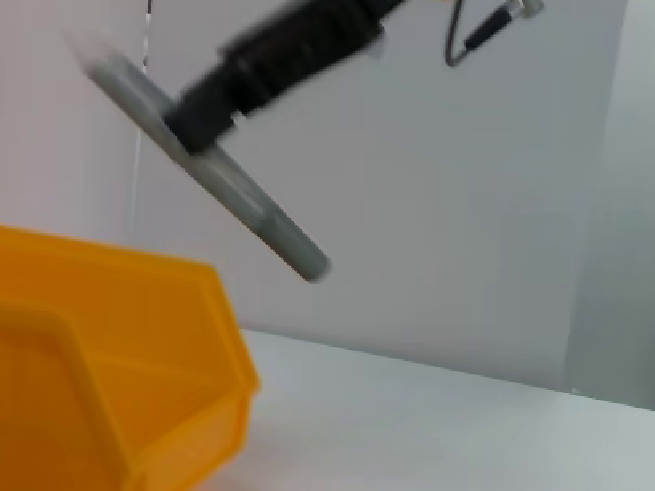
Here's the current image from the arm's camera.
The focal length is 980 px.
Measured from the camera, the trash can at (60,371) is 0.41 m away.
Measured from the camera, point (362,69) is 0.83 m away.
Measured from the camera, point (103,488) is 0.41 m away.
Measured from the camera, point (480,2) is 0.80 m away.
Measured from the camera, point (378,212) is 0.84 m away.
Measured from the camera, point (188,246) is 0.89 m away.
